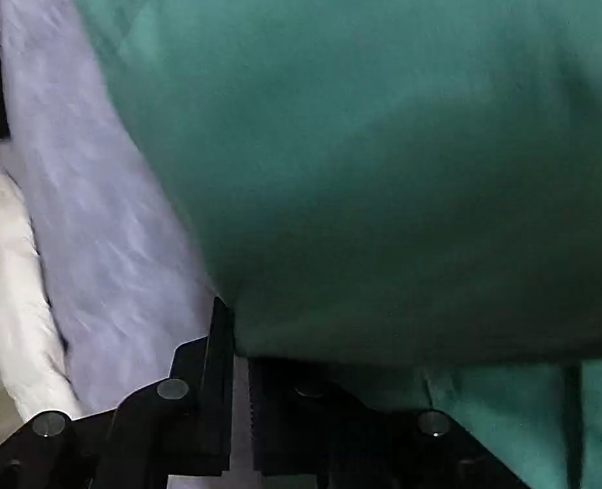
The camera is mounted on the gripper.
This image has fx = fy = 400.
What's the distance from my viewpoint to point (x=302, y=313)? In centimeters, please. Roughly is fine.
about 8 centimeters
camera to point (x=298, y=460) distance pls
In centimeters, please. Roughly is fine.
about 6 centimeters
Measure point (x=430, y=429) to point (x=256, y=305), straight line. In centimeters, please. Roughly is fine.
about 5 centimeters
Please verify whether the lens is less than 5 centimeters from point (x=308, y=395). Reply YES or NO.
NO
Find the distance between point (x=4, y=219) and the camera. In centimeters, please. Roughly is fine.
about 40 centimeters
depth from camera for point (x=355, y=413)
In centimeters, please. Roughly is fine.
about 7 centimeters
